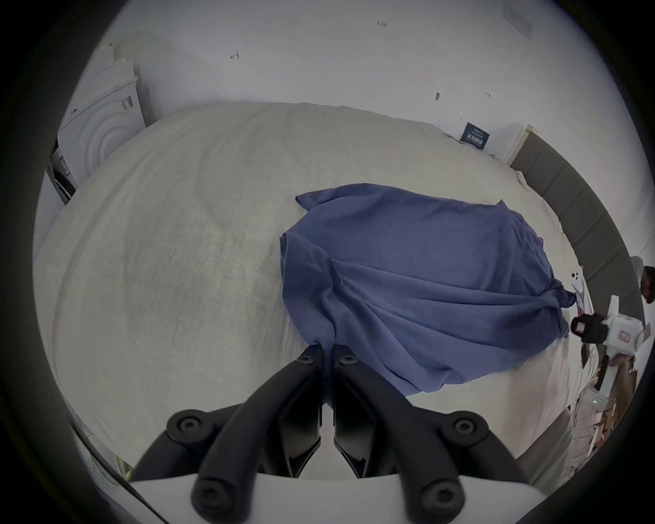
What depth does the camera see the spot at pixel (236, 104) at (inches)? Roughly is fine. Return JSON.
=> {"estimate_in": 25}
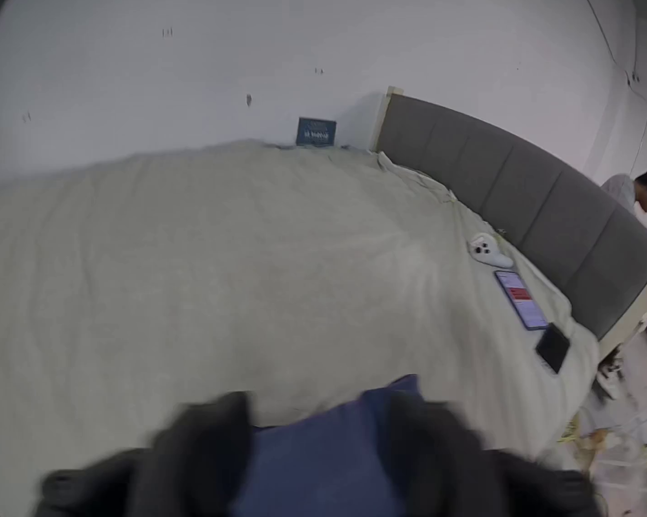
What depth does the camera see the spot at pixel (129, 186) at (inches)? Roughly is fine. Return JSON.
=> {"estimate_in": 20}
